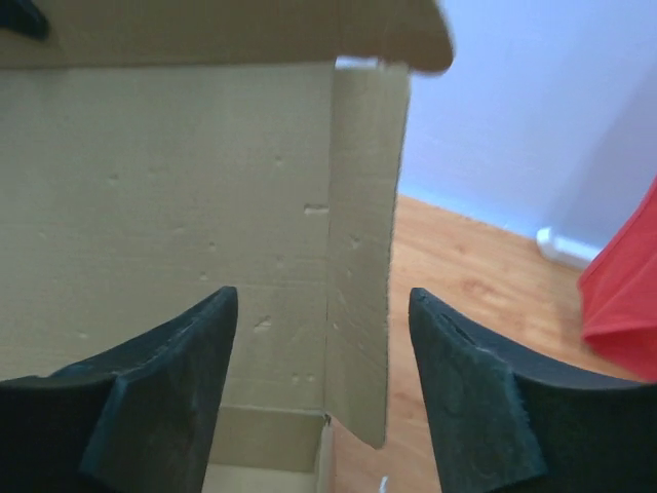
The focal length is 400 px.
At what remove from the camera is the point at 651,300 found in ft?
1.034

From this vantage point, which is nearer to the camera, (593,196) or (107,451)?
(107,451)

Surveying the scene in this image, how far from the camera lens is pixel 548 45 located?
0.456m

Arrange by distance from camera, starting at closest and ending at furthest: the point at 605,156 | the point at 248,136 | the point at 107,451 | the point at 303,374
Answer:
the point at 107,451 < the point at 248,136 < the point at 303,374 < the point at 605,156

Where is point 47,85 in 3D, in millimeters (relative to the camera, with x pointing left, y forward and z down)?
(144, 204, -82)

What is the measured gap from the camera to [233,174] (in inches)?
8.07

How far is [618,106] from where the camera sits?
0.450 meters

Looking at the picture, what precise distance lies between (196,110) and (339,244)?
99 mm

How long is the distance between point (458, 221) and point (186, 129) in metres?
0.445

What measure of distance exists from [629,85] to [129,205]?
519mm

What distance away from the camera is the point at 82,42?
0.628ft

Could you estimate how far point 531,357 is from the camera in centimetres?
8.3

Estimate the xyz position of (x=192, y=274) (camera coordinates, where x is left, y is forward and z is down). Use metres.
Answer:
(0.073, 0.219, 0.017)

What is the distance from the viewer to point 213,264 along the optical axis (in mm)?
217

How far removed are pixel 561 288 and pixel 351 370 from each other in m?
0.376

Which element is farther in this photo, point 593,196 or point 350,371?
point 593,196

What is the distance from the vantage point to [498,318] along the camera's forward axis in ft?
1.366

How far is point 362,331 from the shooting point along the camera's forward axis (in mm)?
186

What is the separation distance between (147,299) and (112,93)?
0.362 feet

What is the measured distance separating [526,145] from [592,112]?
78 mm

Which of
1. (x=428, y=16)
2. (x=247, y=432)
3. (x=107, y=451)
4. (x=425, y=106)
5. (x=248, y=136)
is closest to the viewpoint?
(x=107, y=451)

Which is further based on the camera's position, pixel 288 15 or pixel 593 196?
pixel 593 196

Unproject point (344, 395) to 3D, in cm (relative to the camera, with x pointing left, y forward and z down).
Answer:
(-1.0, 21.0, 8.0)
